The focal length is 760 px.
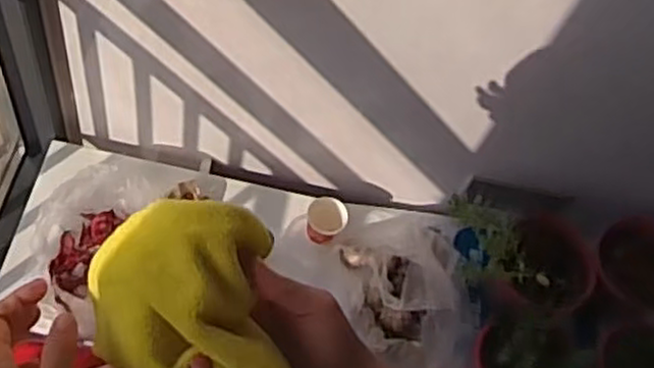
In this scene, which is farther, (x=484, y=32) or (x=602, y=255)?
(x=602, y=255)

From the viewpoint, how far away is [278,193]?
1.378m

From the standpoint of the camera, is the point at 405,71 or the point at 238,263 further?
the point at 405,71

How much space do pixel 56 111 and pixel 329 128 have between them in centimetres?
50.0

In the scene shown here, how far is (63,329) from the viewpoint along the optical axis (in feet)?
1.427

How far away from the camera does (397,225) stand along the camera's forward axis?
137.4 centimetres

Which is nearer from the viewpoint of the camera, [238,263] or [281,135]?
[238,263]

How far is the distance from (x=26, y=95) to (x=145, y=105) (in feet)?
0.675

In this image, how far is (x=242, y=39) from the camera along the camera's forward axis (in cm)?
113.9

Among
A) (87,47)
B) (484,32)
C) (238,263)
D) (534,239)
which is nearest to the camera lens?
(238,263)

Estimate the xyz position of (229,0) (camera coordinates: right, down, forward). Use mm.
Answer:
(-140, -263, 1066)

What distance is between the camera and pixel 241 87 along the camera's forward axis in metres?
1.268

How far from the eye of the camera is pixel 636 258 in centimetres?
132.6

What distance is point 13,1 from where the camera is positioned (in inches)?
41.34

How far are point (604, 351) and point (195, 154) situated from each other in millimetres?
744

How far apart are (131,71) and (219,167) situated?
0.904ft

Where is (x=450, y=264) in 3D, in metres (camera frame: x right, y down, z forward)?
(0.196, 0.129, 1.280)

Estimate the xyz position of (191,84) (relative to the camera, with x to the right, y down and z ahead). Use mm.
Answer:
(-232, -170, 1262)

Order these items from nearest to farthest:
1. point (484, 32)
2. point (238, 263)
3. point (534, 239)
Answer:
point (238, 263) < point (484, 32) < point (534, 239)

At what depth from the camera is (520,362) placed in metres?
1.162

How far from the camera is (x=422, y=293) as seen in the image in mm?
1217

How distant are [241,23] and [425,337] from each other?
21.77 inches

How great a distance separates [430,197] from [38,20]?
75.5cm
